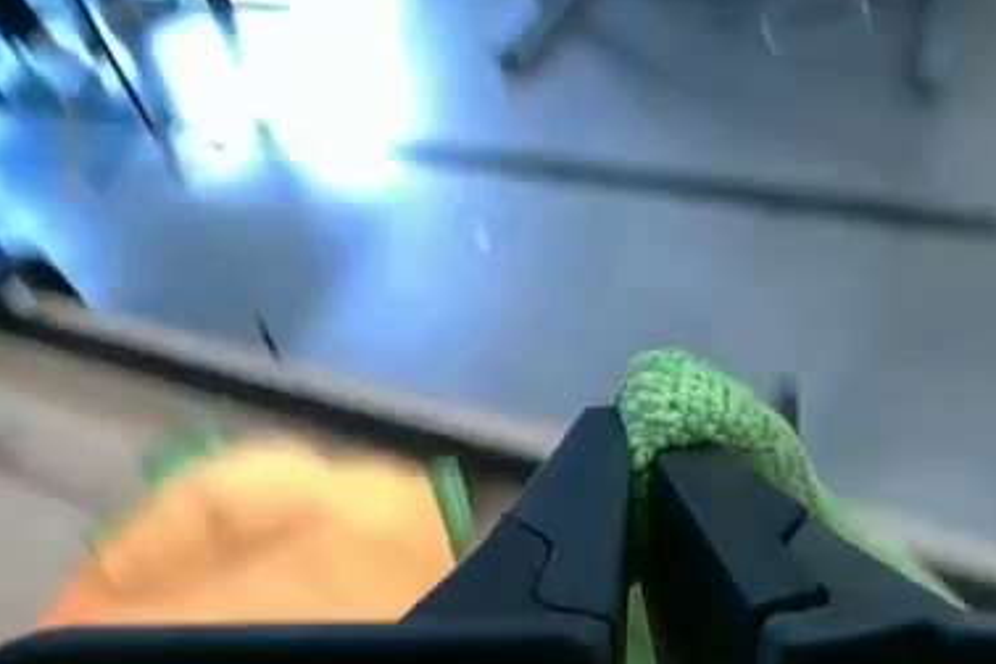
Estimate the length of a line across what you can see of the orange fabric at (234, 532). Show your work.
True size ≈ 18.1 cm
Endpoints: (115, 534), (445, 529)
Size in the image = √((445 − 115)² + (534 − 529)²) = 330 px
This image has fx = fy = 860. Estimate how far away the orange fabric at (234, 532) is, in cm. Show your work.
Depth = focal length × true size ÷ size in the image = 860 × 18.1 ÷ 330 = 47.2 cm
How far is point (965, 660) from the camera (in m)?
0.035
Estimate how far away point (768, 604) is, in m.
0.061
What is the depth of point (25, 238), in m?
2.398
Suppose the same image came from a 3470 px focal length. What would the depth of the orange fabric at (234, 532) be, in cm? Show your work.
Depth = focal length × true size ÷ size in the image = 3470 × 18.1 ÷ 330 = 190.3 cm
